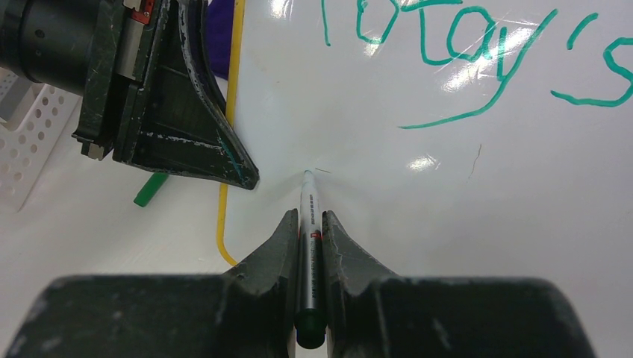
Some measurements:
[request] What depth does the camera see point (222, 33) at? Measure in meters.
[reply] 0.390 meters, roughly.
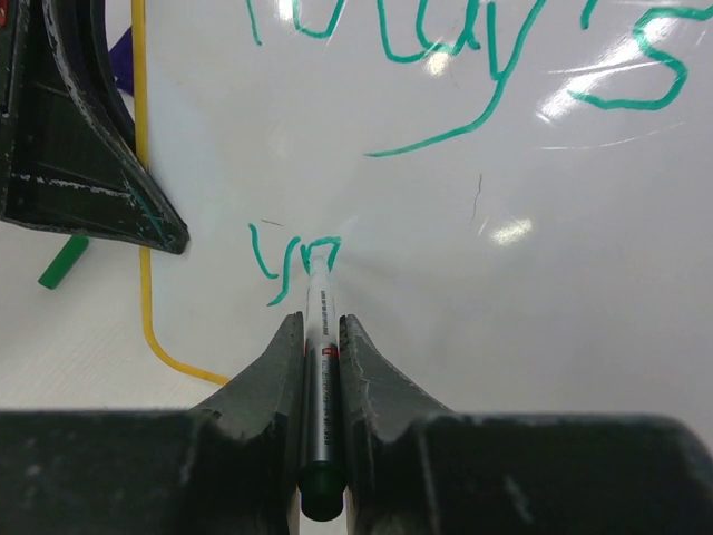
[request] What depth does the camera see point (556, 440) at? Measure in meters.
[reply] 0.034 meters, roughly.
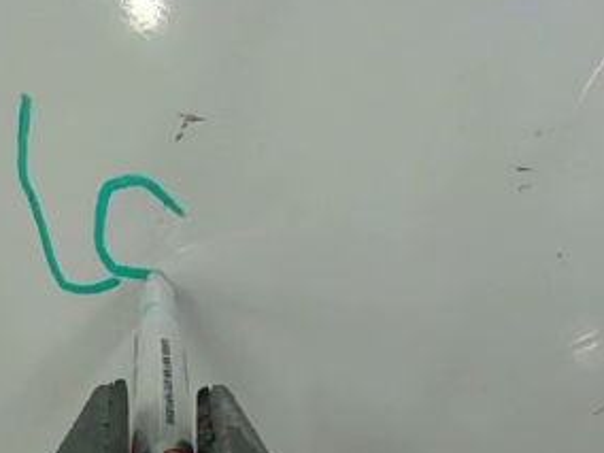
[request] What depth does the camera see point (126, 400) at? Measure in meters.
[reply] 0.132 meters, roughly.
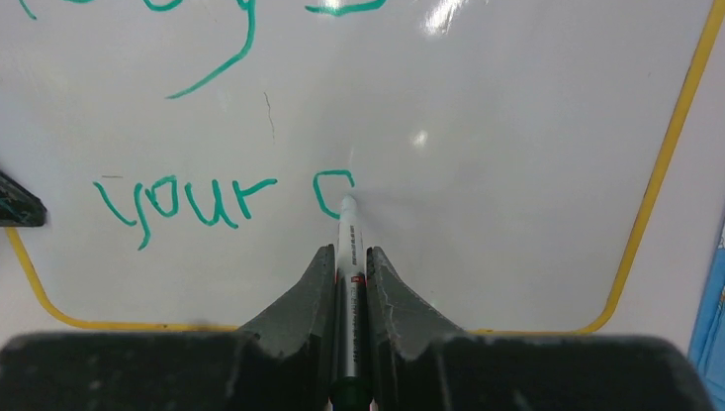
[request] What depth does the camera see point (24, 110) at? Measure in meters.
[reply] 0.206 meters, roughly.
